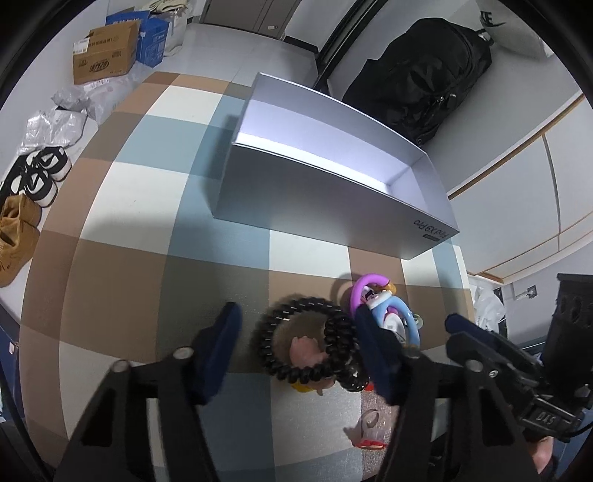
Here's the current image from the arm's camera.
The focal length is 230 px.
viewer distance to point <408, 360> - 0.070m
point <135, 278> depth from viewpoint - 0.103m
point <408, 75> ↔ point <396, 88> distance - 0.045m
